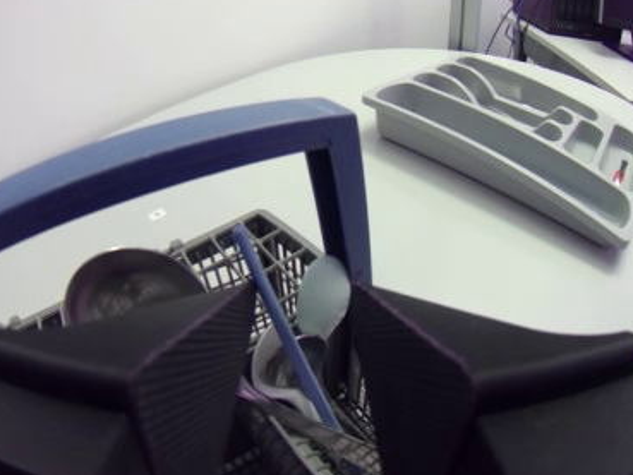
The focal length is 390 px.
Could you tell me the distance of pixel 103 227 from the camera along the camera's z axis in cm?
38.9

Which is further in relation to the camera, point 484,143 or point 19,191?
point 484,143

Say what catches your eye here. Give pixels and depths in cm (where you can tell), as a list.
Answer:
- basket handle (114,174): 7.0 cm
- blue-handled utensil (270,295)
- grey spoon (321,290): 13.7 cm
- organizer (524,122)

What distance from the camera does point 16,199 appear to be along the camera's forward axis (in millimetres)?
62

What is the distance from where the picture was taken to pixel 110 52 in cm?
50.7

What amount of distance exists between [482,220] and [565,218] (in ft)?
0.299

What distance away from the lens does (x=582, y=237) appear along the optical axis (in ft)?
1.114

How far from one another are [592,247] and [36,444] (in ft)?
1.418

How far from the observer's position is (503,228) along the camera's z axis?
358 millimetres

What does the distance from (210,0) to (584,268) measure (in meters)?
0.688

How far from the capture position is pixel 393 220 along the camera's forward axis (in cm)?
37.9

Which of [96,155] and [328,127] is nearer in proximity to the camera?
[96,155]

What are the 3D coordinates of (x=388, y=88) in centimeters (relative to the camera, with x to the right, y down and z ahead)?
(9.7, -19.4, 47.8)

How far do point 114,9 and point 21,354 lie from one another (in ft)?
2.076

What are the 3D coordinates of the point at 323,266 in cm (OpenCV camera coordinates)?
(0.2, 1.0, 13.6)

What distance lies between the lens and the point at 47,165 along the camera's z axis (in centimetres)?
7.1

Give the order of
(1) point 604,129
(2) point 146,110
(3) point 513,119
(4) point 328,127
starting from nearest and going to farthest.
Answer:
(4) point 328,127 < (1) point 604,129 < (3) point 513,119 < (2) point 146,110

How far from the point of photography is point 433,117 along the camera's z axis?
490mm
